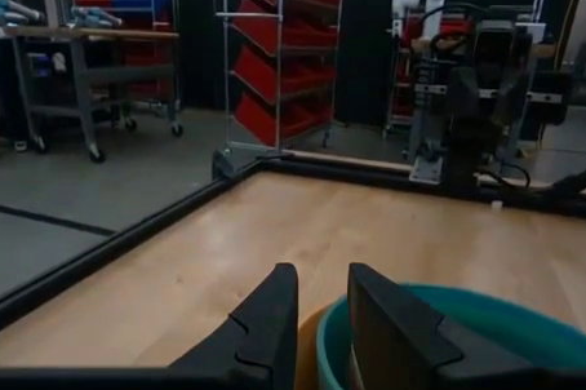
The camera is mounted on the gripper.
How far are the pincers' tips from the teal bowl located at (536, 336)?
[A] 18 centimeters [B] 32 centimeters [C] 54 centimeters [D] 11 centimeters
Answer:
[A] 18 centimeters
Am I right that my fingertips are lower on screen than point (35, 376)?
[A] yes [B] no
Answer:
[B] no
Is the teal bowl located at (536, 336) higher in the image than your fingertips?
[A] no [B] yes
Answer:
[A] no
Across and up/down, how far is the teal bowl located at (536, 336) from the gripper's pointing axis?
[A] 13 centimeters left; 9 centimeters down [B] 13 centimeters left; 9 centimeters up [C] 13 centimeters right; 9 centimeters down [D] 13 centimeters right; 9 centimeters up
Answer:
[C] 13 centimeters right; 9 centimeters down
